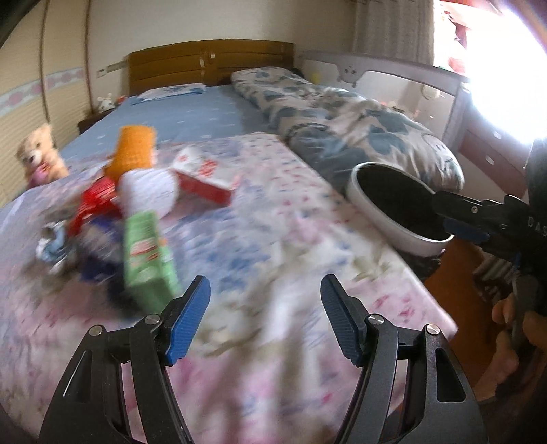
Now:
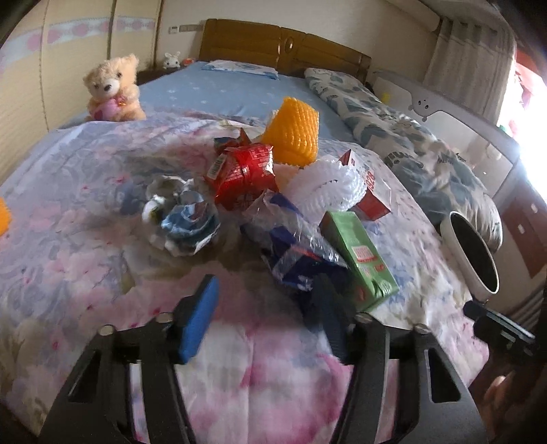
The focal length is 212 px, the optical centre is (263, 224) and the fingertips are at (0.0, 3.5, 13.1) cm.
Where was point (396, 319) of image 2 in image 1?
[225, 311]
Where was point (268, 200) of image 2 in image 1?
[87, 223]
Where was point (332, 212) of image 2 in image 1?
[133, 216]
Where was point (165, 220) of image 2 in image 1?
[45, 255]
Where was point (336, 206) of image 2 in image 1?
[141, 209]
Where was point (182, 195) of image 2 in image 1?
[54, 235]
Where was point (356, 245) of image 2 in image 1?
[139, 240]
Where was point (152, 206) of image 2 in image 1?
[41, 248]
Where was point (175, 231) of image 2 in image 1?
[50, 260]
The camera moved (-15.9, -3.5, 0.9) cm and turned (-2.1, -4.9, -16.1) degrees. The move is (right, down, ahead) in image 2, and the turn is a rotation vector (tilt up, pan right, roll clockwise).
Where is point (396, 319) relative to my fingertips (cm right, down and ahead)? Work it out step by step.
In image 1: (225, 311)
Lens distortion: too large to triangulate
Depth by eye: about 15.5 cm
Right of the camera: about 12.6 cm
Down from the camera: about 9.0 cm
Offset = (right, down, depth) - fingertips = (12.6, 9.0, 15.5) - (0.0, 3.5, 13.1) = (12.6, 5.5, 2.4) cm
Between the fingers? no
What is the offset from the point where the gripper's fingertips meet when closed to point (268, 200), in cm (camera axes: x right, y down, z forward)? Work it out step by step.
In image 1: (87, 223)
Lens distortion: too large to triangulate
Depth by eye: about 16.2 cm
Right of the camera = (x - centre x) * depth / focal length = (268 - 263) * 16.2 / 212 = 0.4 cm
Down from the camera = (y - centre y) * depth / focal length = (200 - 224) * 16.2 / 212 = -1.8 cm
Offset = (right, down, depth) - fingertips = (0.4, -1.8, 16.2) - (0.0, 3.5, 13.1) = (0.4, -5.3, 3.1) cm
Between the fingers? no
